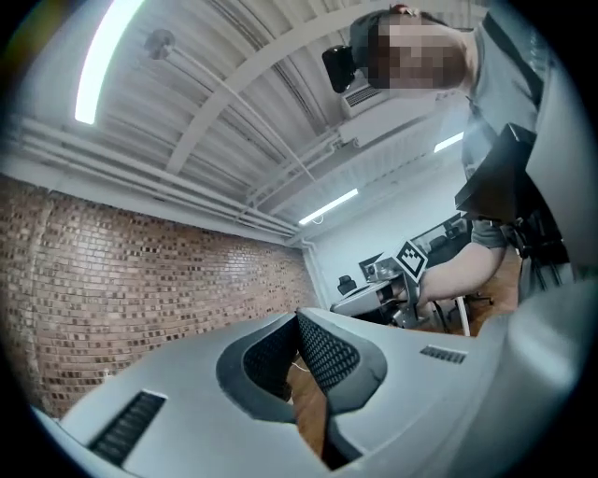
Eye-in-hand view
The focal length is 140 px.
- Distance between pixel (263, 163) and pixel (195, 316) please
A: 212cm
B: 120cm
- A
- Distance between pixel (377, 133) and pixel (186, 153) please
A: 612cm
B: 226cm
C: 1005cm
D: 372cm
- B
- Distance between pixel (299, 208) and pixel (237, 156) please
A: 398cm
B: 189cm
C: 90cm
- B
- Compared with pixel (237, 156), is pixel (195, 316) closer to the camera?
A: Yes
B: No
- A
- How much distance separates the camera from pixel (299, 208)?
A: 204cm
B: 127cm
C: 328cm
- C
